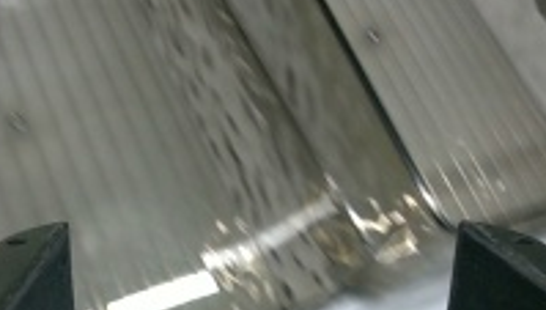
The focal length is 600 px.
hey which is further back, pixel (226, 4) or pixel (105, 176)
pixel (226, 4)
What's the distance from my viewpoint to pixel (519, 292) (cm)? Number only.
8.6
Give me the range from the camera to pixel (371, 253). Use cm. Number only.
22.7
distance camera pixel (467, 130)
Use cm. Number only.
31.2
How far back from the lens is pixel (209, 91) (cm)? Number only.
27.6
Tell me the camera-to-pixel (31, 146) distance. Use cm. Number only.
24.6
